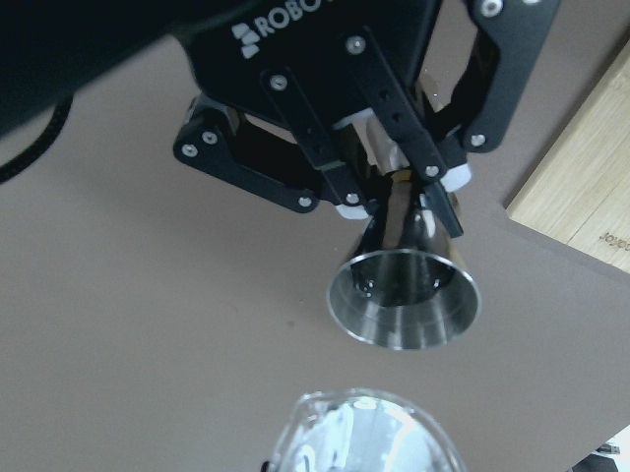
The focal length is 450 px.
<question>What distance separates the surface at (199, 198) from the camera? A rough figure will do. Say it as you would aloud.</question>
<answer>Five hundred three millimetres</answer>
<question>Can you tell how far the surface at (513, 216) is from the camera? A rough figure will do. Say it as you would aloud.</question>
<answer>Four hundred thirty-seven millimetres</answer>
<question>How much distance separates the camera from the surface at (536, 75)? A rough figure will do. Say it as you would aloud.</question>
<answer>Three hundred eighty-six millimetres</answer>
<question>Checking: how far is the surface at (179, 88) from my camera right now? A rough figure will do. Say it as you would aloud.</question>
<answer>Four hundred forty-four millimetres</answer>
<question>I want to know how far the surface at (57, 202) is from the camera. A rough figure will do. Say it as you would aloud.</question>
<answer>Five hundred thirty-seven millimetres</answer>
